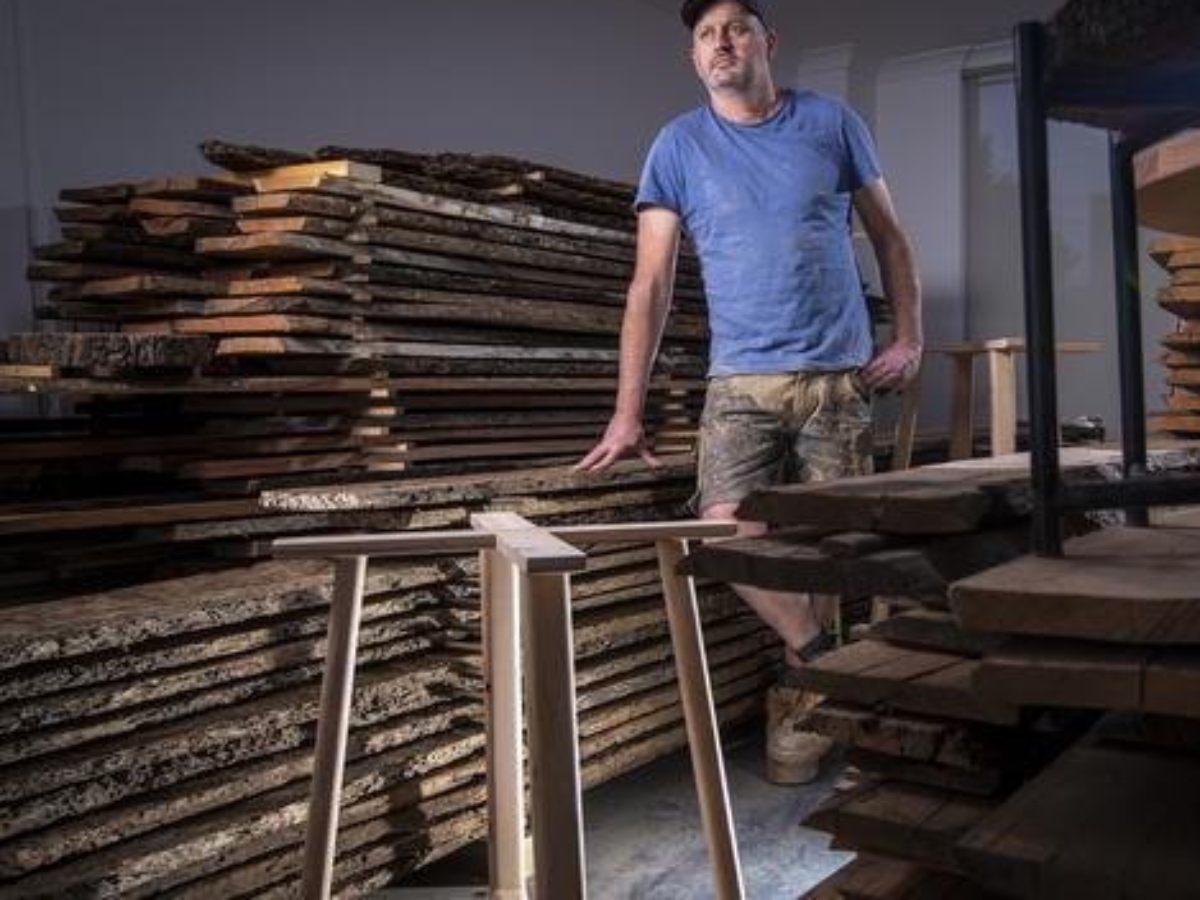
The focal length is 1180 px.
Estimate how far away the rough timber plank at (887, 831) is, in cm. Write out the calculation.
Endpoints: (804, 824), (993, 805)
True size: about 21.2 cm
Size in the image = sqrt((993 - 804)^2 + (824 - 805)^2) = 190 px
Depth = focal length * true size / size in the image = 1180 * 21.2 / 190 = 131.7 cm
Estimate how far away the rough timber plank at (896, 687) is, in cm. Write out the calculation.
Endpoints: (796, 675), (1022, 708)
True size: about 27.0 cm
Size in the image = sqrt((1022 - 796)^2 + (708 - 675)^2) = 228 px
Depth = focal length * true size / size in the image = 1180 * 27.0 / 228 = 139.7 cm
